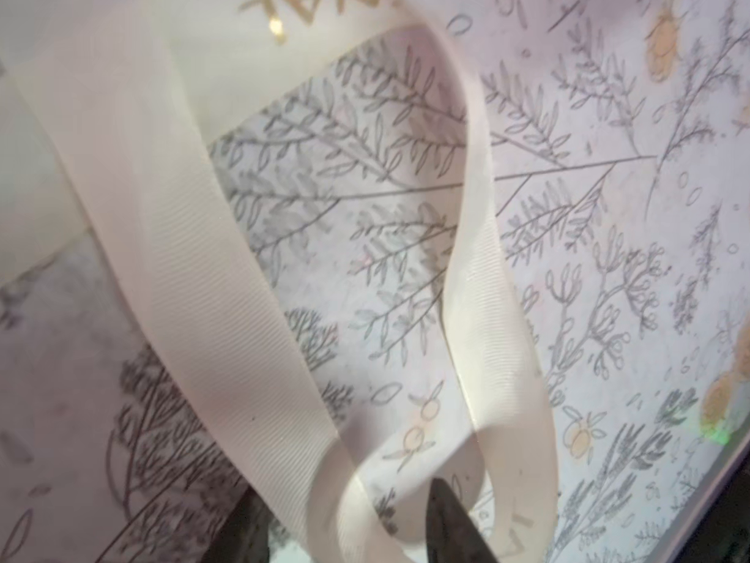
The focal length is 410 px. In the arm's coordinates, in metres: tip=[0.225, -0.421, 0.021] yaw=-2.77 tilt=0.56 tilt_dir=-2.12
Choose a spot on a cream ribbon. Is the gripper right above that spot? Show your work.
Cream ribbon: at (136, 77)
Spot straight below the gripper: (331, 479)
Error right in the picture: about -0.038 m
Error up in the picture: about 0.085 m
Picture right, in the arm's axes = (cos(yaw), sin(yaw)) = (cos(-2.77), sin(-2.77)) = (-0.932, -0.363)
Picture up, in the arm's axes = (-sin(yaw), cos(yaw)) = (0.363, -0.932)
Move = error right * picture right + error up * picture up = -0.038 * (-0.932, -0.363) + 0.085 * (0.363, -0.932) = (0.066, -0.065) m
Goal = tip + move = (0.225, -0.421) + (0.066, -0.065) = (0.291, -0.486) m
Length of the move = sqrt(0.066^2 + (-0.065)^2) = 0.093 m
Lined up (within 0.02 m)? 0.093 >= 0.02, so no
